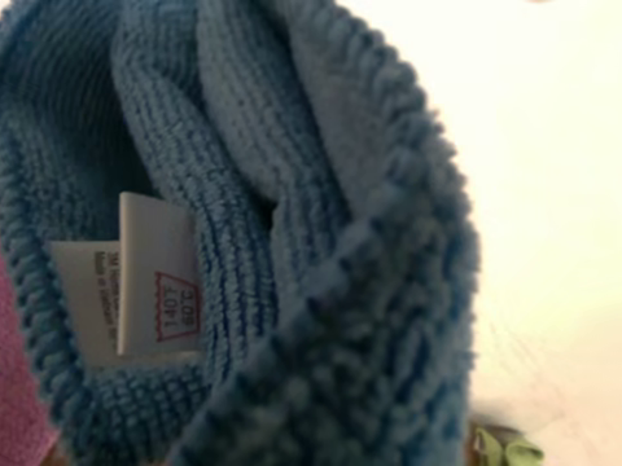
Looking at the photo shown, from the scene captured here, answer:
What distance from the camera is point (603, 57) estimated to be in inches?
10.22

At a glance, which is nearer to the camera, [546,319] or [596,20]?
[596,20]

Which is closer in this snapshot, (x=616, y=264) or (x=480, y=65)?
(x=480, y=65)

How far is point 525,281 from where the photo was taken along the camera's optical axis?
1.376 ft

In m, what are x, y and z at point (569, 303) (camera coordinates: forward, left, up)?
(0.429, -0.274, -0.075)

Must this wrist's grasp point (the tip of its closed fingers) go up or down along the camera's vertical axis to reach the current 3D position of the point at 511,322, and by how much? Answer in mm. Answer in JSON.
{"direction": "down", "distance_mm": 71}

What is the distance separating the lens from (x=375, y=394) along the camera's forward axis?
2.53 inches

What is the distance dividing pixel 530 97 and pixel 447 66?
0.06m

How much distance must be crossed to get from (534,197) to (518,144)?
56mm

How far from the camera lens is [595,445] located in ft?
2.21

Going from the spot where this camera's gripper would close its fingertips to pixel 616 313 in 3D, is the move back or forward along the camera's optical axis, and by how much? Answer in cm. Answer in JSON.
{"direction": "forward", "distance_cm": 33.2}

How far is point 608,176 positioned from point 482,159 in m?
0.10

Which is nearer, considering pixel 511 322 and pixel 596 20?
pixel 596 20

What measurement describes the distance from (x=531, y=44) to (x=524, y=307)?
291mm

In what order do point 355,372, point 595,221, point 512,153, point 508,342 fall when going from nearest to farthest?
1. point 355,372
2. point 512,153
3. point 595,221
4. point 508,342

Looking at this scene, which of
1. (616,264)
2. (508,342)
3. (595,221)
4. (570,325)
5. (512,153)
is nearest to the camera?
(512,153)

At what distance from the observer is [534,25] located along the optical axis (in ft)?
0.84

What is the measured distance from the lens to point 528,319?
463 millimetres

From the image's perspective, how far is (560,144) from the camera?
1.004 feet

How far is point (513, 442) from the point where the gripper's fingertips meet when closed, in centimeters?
75.7

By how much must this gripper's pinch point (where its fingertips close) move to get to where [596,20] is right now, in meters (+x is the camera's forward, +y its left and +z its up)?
(0.152, -0.171, 0.165)

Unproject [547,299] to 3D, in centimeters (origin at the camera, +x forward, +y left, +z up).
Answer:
(43.3, -25.2, -7.1)

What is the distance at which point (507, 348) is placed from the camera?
1.692ft

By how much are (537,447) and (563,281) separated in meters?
0.47

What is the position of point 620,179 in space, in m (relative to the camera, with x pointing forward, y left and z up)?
(0.316, -0.244, 0.042)

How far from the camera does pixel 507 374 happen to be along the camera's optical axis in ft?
1.84

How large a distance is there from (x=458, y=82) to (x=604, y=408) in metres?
0.56
